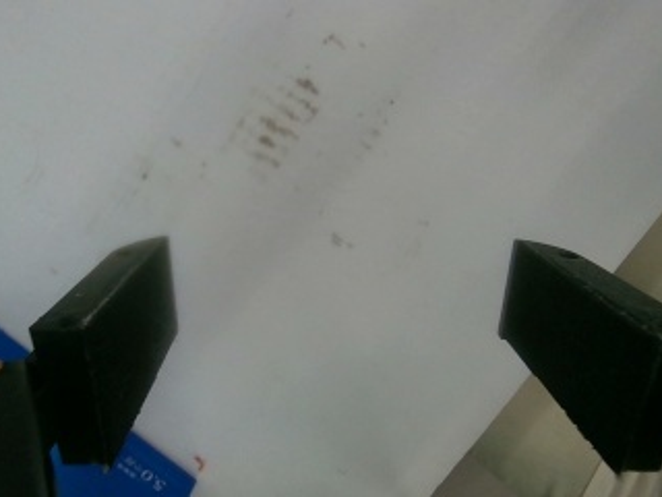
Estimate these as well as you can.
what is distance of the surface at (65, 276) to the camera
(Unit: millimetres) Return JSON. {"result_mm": 296}
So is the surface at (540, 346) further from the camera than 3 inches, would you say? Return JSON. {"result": true}
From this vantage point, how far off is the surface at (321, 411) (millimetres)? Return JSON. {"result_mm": 313}
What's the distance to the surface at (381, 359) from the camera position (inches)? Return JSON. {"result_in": 12.3}
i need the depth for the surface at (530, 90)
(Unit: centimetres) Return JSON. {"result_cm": 30.0}
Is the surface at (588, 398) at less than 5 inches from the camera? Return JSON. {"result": true}
